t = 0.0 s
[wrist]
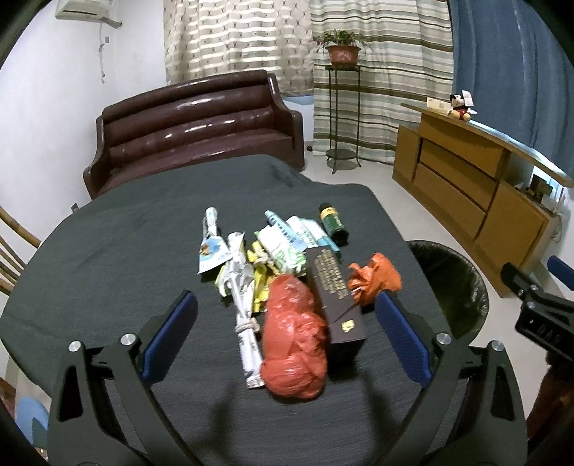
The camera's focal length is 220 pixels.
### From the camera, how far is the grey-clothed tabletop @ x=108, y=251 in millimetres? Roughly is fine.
About 234 millimetres.

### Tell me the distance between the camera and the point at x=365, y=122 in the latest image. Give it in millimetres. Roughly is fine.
About 1800 millimetres.

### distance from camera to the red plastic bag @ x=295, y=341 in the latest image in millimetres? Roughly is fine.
About 104 millimetres.

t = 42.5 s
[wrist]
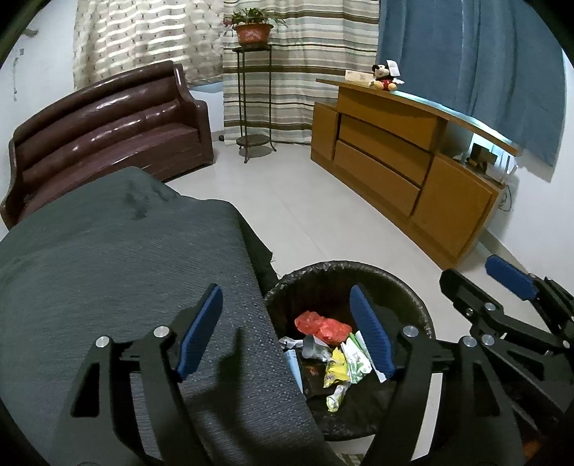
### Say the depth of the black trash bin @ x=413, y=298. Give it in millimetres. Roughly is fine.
About 256 millimetres.

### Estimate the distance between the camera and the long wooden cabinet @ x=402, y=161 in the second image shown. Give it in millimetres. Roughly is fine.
About 929 millimetres.

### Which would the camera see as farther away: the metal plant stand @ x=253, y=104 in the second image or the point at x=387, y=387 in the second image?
The metal plant stand @ x=253, y=104 in the second image.

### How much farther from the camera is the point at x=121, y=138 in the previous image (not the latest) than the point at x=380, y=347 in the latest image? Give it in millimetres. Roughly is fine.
1432 millimetres.

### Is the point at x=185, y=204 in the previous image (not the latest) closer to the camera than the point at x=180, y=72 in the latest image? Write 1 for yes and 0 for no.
1

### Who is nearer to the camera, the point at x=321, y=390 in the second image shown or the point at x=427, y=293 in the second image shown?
The point at x=321, y=390 in the second image shown.

